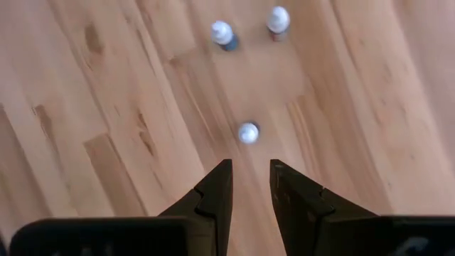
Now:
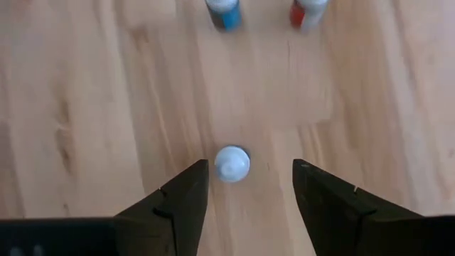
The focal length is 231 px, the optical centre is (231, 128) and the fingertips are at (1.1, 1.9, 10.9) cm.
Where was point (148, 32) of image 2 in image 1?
[180, 60]
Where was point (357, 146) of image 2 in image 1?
[323, 108]
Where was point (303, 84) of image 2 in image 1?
[283, 74]
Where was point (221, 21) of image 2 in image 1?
[226, 48]
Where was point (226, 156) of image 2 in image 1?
[244, 129]
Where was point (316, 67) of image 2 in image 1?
[290, 62]
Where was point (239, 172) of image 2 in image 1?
[253, 137]
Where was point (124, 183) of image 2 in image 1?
[187, 158]
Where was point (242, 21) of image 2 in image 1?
[239, 44]
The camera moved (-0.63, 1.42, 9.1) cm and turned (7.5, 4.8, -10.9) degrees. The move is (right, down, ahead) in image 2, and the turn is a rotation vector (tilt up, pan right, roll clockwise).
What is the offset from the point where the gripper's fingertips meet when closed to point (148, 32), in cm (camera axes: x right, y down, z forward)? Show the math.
In image 1: (180, 60)
Lens distortion: small
Without the rotation = (180, 60) rotated by (-7.5, -4.8, 10.9) degrees = (172, 81)
Parallax in y = 81 - 32 = 49 px
Pixels from centre = 81 - 128 = -47 px
Depth = (focal length * move down - pixels from centre * move ahead) / parallax = (231 * 1.42 - (-47) * 9.1) / 49 = (328.02 - (-427.7)) / 49 = 755.72 / 49 = 15.4 cm
Right of the camera = (x - centre x) * depth / focal length = (148 - 231) * 15.4 / 231 = -5.5 cm
Down from the camera = (y - centre y) * depth / focal length = (32 - 128) * 15.4 / 231 = -6.4 cm
From the fingertips = (right, down, depth) - fingertips = (-5.5, -6.4, 15.4) - (1.1, 1.9, 10.9) = (-6.6, -8.3, 4.5) cm
Between the fingers? no
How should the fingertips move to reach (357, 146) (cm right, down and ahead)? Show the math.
In image 1: (323, 108)
Lens distortion: small
Without the rotation = (323, 108) rotated by (-7.5, -4.8, 10.9) degrees = (301, 154)
Parallax in x = 301 - 357 = -56 px
Pixels from centre = 301 - 231 = 70 px
Depth = (focal length * move right - pixels from centre * move ahead) / parallax = (231 * (-0.63) - 70 * 9.1) / (-56) = (-145.53 - 637) / (-56) = -782.53 / (-56) = 14.0 cm
Right of the camera = (x - centre x) * depth / focal length = (357 - 231) * 14.0 / 231 = 7.6 cm
Down from the camera = (y - centre y) * depth / focal length = (146 - 128) * 14.0 / 231 = 1.1 cm
From the fingertips = (right, down, depth) - fingertips = (7.6, 1.1, 14.0) - (1.1, 1.9, 10.9) = (6.5, -0.8, 3.1) cm
Between the fingers? no
